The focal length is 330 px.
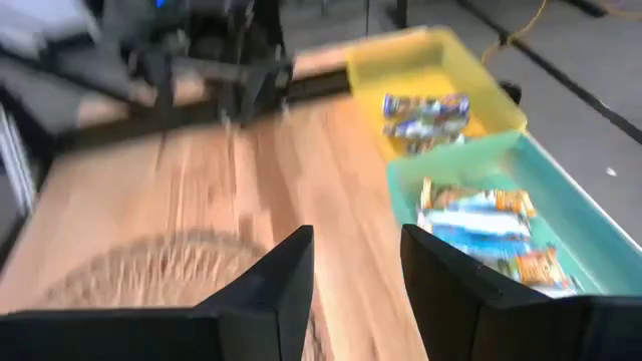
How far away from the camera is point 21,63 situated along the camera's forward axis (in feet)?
1.583

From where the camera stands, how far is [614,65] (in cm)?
188.2

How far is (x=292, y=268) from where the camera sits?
7.6 centimetres

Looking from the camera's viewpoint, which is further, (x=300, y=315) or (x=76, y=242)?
(x=76, y=242)

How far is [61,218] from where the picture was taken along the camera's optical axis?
50.0 centimetres

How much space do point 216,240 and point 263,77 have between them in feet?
0.712

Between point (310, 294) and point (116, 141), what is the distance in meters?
0.637

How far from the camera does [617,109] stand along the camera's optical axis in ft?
5.400

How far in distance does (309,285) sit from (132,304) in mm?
387

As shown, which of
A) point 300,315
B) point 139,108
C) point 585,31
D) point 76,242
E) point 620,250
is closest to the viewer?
point 300,315

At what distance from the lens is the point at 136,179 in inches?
21.28

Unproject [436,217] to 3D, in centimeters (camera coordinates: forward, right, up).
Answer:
(40.9, 14.4, -4.4)

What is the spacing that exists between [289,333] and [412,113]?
1.645 ft

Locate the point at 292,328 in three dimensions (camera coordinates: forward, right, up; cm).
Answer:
(7.3, -0.6, -3.2)

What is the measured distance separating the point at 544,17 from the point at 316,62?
2448mm

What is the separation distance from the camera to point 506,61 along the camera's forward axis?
6.664 ft

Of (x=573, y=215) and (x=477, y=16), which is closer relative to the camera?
(x=573, y=215)

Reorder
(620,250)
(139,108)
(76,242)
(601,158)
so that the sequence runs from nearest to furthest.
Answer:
(620,250), (76,242), (139,108), (601,158)

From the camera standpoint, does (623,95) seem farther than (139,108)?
Yes

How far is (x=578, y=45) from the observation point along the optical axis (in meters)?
2.061

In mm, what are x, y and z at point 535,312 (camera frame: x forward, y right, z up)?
(48, 31, -19)

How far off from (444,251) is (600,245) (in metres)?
0.373

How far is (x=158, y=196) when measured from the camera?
20.12 inches
